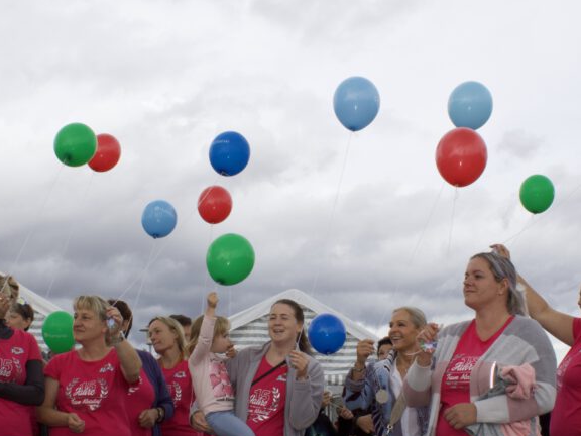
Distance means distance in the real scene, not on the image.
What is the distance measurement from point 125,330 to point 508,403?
11.1ft

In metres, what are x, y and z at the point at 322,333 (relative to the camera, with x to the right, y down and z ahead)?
(0.24, 0.86, 6.52)

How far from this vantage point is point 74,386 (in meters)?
5.08

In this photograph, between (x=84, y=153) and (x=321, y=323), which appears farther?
(x=84, y=153)

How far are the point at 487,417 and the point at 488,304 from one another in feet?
2.02

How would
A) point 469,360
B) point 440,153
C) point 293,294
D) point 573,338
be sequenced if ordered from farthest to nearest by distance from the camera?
point 293,294 → point 440,153 → point 573,338 → point 469,360

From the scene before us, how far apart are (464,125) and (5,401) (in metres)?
5.31

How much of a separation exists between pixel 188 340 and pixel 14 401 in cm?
234

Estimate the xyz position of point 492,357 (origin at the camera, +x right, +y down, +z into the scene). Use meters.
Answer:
(0.90, 0.62, 3.88)

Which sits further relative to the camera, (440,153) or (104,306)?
(440,153)

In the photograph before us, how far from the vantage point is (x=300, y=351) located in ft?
16.9

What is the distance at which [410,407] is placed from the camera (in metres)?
4.43

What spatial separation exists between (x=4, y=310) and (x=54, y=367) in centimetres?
69

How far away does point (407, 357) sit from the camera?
202 inches

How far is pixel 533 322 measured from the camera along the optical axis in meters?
3.92

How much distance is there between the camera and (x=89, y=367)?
516cm

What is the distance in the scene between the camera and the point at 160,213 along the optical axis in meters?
8.60

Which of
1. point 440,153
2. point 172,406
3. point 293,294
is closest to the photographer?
point 172,406

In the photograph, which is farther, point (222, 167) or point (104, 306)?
point (222, 167)

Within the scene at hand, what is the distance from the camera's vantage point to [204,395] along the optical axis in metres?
5.07

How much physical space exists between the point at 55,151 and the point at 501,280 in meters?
4.91

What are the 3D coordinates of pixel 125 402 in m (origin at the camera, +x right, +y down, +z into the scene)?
(-1.00, 1.12, 5.36)

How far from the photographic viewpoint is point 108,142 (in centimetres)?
879
